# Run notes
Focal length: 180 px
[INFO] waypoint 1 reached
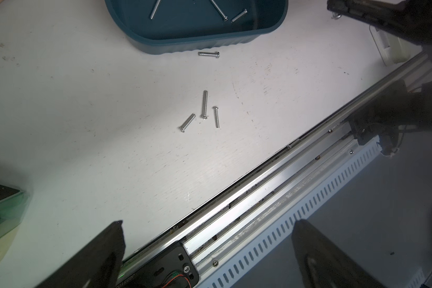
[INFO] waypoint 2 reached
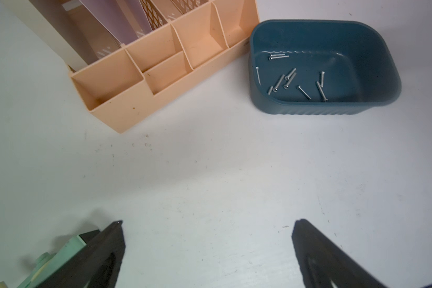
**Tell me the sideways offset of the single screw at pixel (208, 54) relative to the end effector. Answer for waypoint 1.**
3 mm left

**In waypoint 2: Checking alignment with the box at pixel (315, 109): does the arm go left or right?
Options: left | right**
right

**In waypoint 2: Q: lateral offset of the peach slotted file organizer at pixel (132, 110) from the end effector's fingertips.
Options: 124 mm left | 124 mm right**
124 mm left

